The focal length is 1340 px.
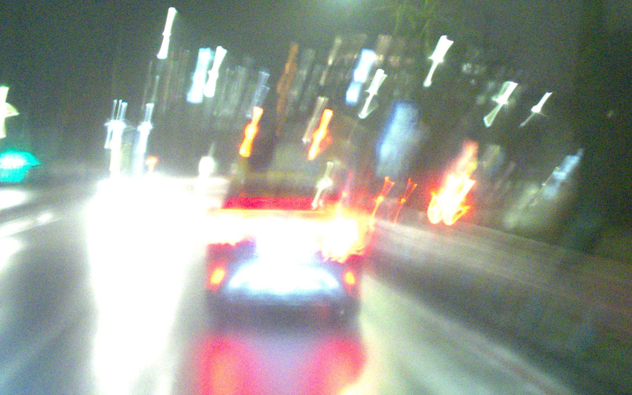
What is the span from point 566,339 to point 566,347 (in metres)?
0.73

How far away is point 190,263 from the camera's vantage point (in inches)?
529

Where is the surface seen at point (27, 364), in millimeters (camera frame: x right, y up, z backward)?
(-2347, -1352, -10887)

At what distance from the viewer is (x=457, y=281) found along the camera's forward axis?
20582 mm

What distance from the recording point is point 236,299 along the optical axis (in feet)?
44.3

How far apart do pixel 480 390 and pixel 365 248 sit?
12.8 feet

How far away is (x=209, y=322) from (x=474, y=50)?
1529cm

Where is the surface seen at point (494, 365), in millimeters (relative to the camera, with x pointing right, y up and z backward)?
(1517, -1425, -11402)

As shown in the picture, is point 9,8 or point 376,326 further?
point 9,8

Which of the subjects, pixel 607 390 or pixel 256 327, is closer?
pixel 607 390

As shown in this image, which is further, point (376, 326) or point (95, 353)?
point (376, 326)

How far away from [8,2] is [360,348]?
2750 cm

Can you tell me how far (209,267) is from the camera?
13498 mm

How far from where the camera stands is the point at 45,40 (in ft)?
128

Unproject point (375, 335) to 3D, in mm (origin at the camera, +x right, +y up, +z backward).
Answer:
(600, -1389, -13502)

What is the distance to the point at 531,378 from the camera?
1046 cm

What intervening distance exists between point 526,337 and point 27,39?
28.9m

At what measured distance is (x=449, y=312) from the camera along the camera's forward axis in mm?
15334

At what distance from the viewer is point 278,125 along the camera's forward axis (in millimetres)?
35517

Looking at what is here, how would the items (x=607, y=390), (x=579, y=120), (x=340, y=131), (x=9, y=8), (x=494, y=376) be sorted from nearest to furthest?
1. (x=607, y=390)
2. (x=494, y=376)
3. (x=579, y=120)
4. (x=340, y=131)
5. (x=9, y=8)

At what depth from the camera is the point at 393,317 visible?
44.5 ft

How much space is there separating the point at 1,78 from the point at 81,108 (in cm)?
2542

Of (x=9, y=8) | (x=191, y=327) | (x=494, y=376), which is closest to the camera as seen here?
(x=494, y=376)
